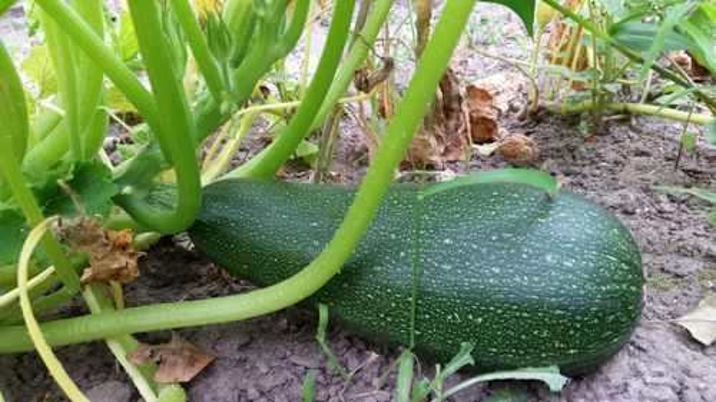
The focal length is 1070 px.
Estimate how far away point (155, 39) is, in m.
0.691
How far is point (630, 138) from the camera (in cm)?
108.1
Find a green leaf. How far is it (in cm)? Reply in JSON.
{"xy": [499, 178], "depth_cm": 72.1}
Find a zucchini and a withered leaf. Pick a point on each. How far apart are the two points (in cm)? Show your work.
Zucchini: pixel (464, 265), depth ≈ 78.6 cm
Withered leaf: pixel (100, 249), depth ≈ 74.8 cm
Offset in the image plane ≈ 25.8 cm
Depth offset = 78.6 − 74.8 = 3.8 cm
Total distance = √(offset in the image plane² + depth offset²) = √(25.8² + 3.8²) = 26.1 cm
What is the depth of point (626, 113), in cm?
110.8
